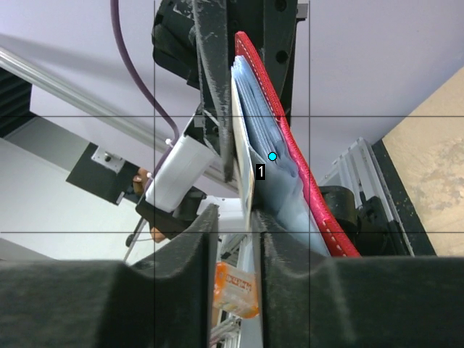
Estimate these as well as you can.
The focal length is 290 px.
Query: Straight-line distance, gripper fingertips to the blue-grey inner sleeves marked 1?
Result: 0.037 m.
